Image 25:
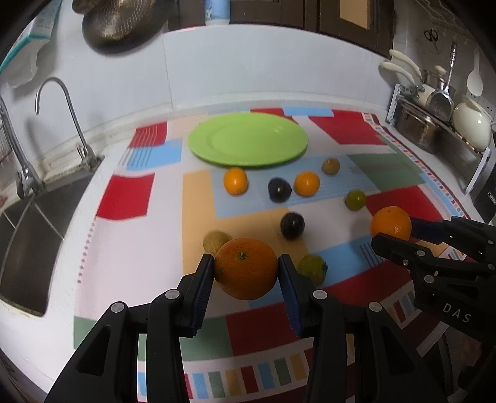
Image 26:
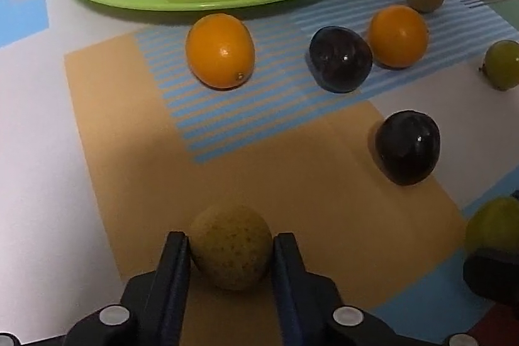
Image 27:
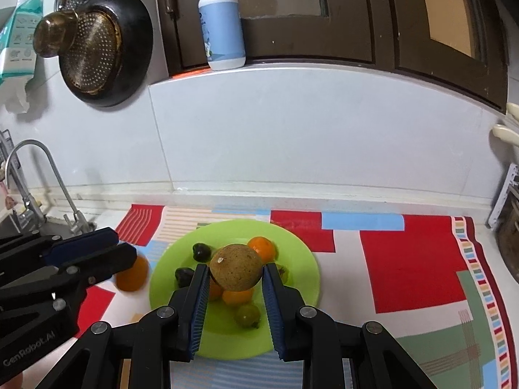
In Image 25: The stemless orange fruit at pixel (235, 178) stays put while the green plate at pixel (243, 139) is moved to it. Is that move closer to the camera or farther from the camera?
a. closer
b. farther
a. closer
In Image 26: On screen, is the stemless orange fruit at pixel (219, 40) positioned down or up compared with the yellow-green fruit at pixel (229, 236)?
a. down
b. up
b. up
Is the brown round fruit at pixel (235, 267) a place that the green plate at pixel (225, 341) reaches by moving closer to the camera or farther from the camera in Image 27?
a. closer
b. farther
a. closer
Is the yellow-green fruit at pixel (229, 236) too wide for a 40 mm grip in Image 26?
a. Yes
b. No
b. No
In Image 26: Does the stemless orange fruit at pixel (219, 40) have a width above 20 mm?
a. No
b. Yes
b. Yes
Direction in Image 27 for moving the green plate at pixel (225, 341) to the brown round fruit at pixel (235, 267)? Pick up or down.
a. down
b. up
b. up
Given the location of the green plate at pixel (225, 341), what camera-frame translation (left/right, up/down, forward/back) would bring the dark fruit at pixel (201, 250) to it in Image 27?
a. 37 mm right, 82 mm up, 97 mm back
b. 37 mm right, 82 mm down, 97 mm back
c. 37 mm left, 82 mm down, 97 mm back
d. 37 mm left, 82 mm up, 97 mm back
b. 37 mm right, 82 mm down, 97 mm back
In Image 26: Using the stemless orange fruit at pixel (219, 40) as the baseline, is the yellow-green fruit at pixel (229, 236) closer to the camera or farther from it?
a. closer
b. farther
a. closer
